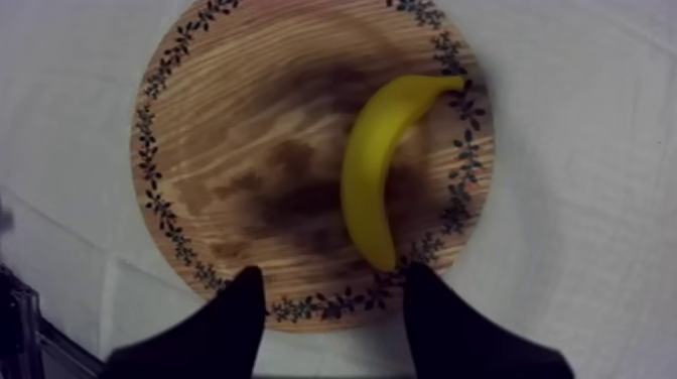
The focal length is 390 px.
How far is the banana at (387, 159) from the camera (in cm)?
27.0
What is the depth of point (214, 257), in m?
0.312
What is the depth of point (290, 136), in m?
0.299
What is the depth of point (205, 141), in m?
0.310
